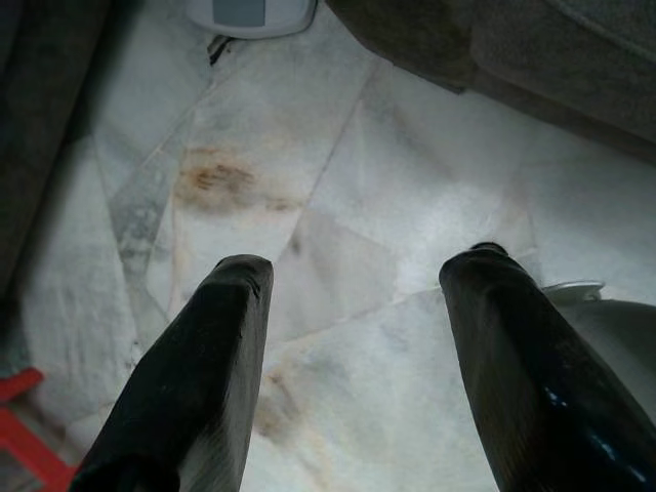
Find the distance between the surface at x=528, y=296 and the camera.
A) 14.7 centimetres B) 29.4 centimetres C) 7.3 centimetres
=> C)
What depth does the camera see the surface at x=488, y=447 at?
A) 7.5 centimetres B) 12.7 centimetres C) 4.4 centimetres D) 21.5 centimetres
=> A)
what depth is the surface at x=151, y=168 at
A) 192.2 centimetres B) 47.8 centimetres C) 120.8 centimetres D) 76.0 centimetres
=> D)
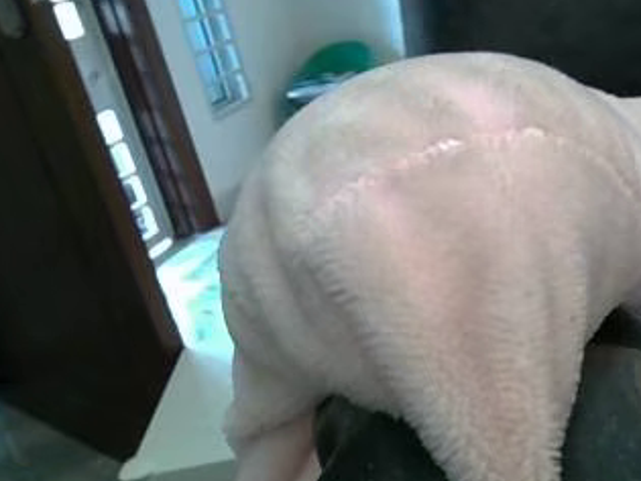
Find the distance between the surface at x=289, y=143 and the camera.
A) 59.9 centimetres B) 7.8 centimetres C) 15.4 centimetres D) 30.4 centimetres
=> B)
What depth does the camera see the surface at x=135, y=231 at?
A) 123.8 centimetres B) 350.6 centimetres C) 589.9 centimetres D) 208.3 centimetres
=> A)
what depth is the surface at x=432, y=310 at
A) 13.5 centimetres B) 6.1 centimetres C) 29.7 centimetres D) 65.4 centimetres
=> B)
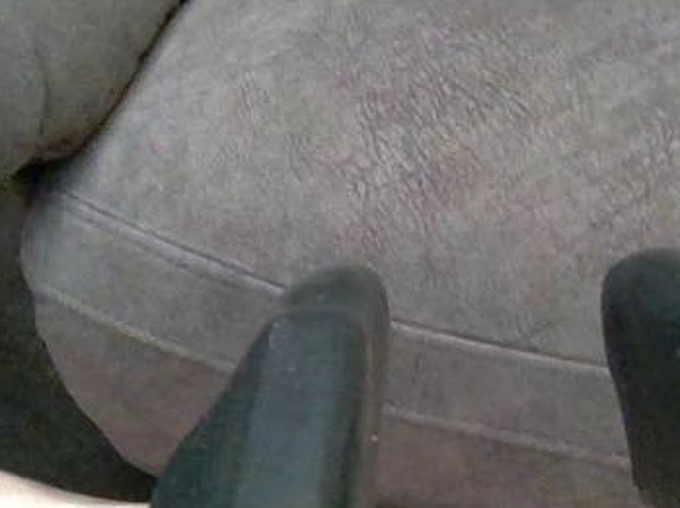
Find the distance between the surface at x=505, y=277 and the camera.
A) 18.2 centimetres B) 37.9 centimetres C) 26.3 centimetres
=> C)
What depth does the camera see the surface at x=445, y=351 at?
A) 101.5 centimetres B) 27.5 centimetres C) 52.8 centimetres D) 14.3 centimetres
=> B)
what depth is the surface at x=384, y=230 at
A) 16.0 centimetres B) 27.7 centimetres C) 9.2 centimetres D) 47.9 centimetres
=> B)
